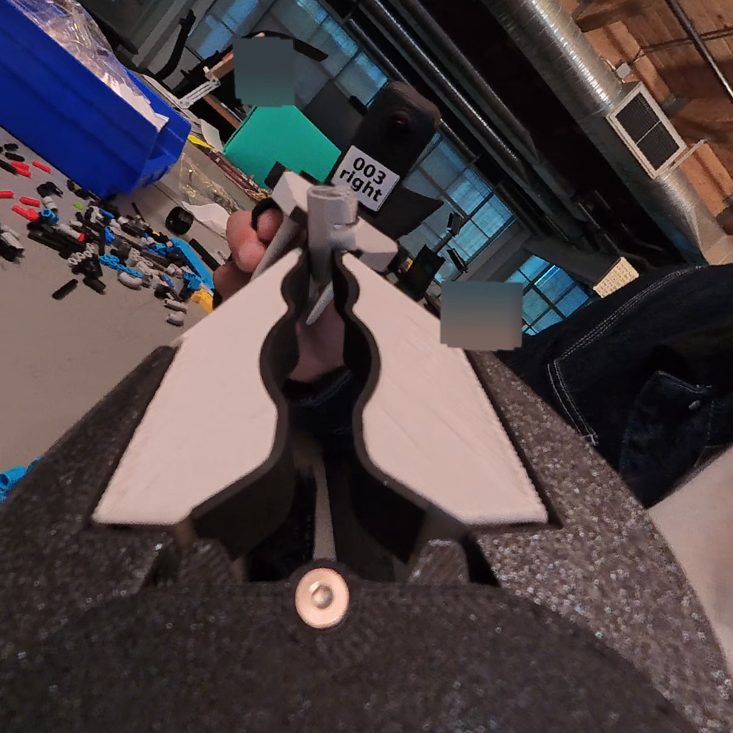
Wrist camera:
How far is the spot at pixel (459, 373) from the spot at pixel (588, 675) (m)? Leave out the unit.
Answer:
0.048
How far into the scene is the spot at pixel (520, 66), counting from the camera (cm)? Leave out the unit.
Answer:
445.6
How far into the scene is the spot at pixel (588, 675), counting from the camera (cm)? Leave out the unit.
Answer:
5.3
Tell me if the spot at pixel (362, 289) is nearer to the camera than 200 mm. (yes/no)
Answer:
yes
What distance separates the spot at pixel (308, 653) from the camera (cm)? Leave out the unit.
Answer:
5.2
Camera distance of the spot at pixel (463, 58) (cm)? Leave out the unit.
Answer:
458.8
